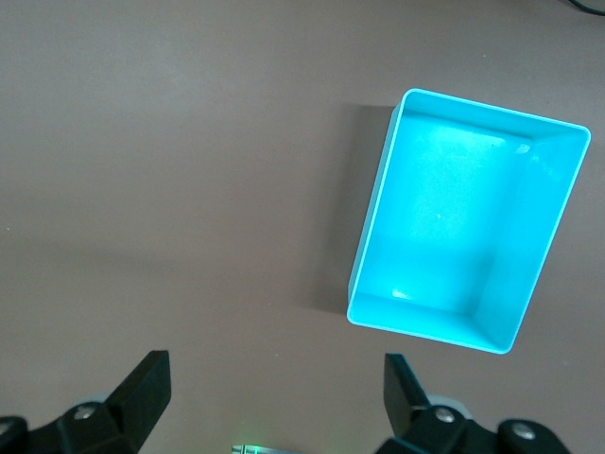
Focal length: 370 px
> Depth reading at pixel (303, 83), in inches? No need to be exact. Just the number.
21
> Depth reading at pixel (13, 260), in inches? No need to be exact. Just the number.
24
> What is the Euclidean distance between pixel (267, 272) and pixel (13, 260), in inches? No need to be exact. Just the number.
17
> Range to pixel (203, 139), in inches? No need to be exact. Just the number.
22
